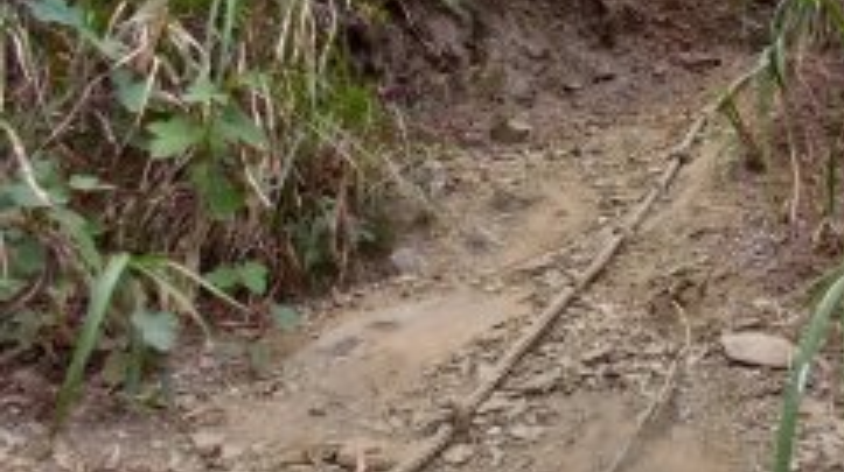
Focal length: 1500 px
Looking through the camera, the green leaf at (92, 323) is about 99.0 inches away.
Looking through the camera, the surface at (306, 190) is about 129.5 inches away.
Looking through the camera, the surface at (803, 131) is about 125.3 inches away.
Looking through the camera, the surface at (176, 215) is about 120.4 inches away.
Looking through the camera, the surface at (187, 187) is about 120.5 inches away.
